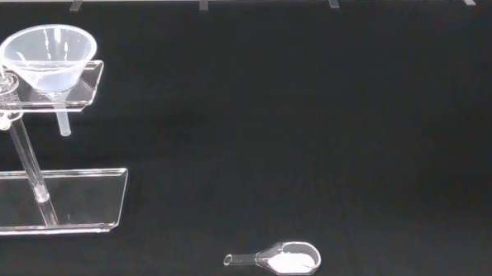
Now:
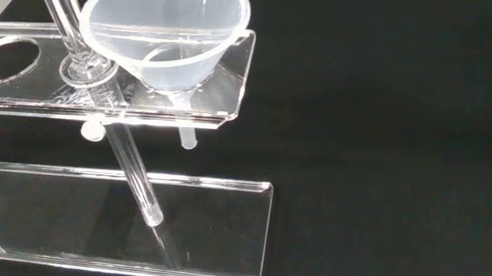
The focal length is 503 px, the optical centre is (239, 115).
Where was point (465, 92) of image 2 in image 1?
[255, 106]
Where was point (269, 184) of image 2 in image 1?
[125, 169]
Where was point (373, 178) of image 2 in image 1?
[194, 160]
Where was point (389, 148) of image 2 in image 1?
[206, 142]
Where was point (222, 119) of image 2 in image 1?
[83, 105]
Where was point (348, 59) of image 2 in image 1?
[182, 90]
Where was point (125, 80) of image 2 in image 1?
[23, 92]
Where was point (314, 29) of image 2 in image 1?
[159, 71]
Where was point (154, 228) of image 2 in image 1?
[43, 204]
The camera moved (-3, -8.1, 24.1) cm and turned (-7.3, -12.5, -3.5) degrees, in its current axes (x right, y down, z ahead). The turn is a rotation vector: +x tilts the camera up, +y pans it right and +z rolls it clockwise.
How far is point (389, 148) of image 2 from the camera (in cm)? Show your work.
Same point in image 1: (206, 142)
Lens distortion: small
Without the rotation = (206, 142) rotated by (7.3, 12.5, 3.5) degrees = (317, 79)
Shift in x = 317 - 389 = -72 px
Pixels from centre = 317 - 239 = 78 px
Depth = (focal length * move right - pixels from centre * move ahead) / shift = (503 * (-3) - 78 * 24.1) / (-72) = (-1509 - 1879.8) / (-72) = -3388.8 / (-72) = 47.1 cm
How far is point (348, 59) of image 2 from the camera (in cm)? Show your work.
Same point in image 1: (182, 90)
Lens distortion: small
Without the rotation = (182, 90) rotated by (7.3, 12.5, 3.5) degrees = (296, 25)
Shift in x = 296 - 348 = -52 px
Pixels from centre = 296 - 239 = 57 px
Depth = (focal length * move right - pixels from centre * move ahead) / shift = (503 * (-3) - 57 * 24.1) / (-52) = (-1509 - 1373.7) / (-52) = -2882.7 / (-52) = 55.4 cm
